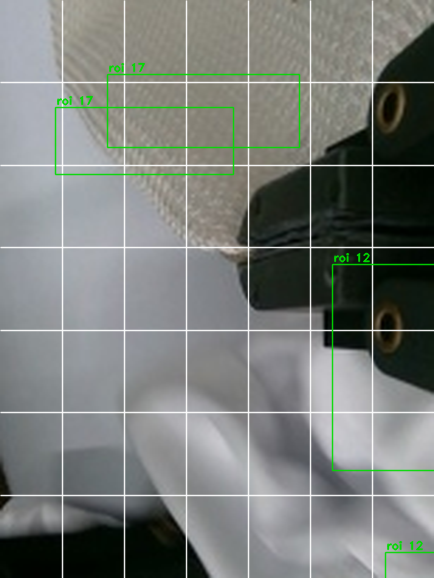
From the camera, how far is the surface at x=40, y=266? 0.305 metres.
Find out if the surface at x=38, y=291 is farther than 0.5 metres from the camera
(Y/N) N.
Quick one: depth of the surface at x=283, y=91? 0.203 metres.
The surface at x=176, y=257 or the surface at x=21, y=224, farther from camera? The surface at x=21, y=224.
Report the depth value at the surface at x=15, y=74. 0.306 metres.
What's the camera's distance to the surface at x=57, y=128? 0.296 metres.
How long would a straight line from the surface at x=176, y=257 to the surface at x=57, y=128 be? 0.089 metres.
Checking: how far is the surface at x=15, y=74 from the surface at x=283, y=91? 0.163 metres.
